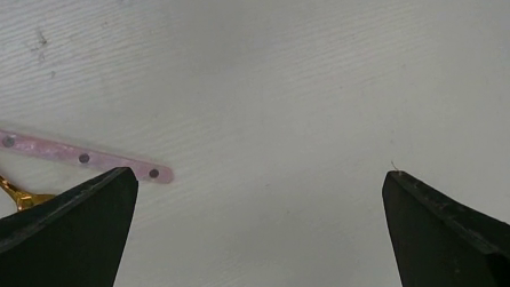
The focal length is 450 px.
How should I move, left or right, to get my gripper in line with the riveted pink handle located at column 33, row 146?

left

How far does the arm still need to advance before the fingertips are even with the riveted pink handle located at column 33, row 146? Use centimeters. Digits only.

9.1

